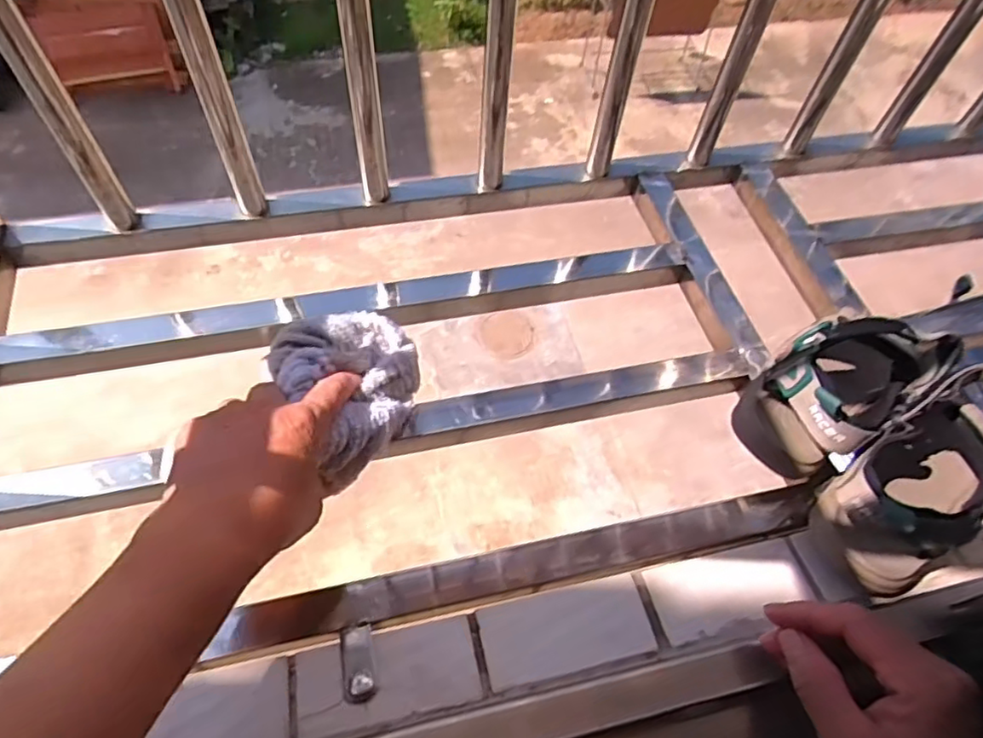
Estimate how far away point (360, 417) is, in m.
0.371
